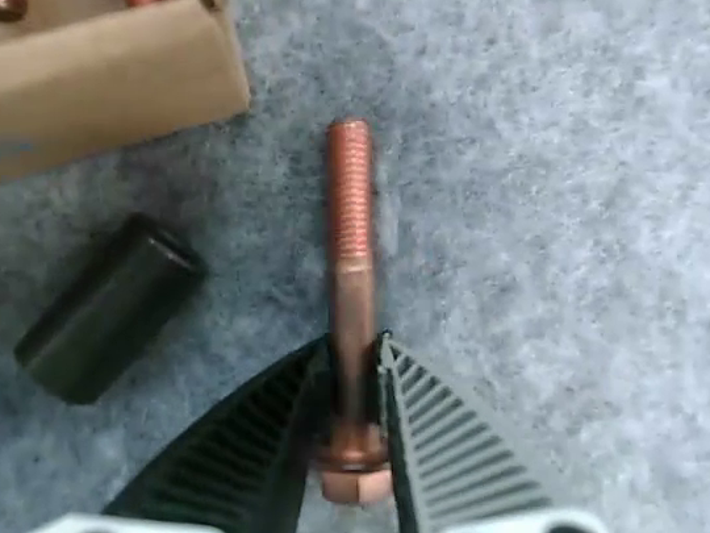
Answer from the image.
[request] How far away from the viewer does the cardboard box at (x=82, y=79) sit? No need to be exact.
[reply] 0.07 meters
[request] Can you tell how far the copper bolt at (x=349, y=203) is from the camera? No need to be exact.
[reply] 0.12 meters
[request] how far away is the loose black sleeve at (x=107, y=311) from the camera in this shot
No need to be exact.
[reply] 0.11 meters
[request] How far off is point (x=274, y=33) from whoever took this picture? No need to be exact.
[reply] 0.12 meters
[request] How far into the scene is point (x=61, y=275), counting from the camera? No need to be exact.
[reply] 0.12 meters
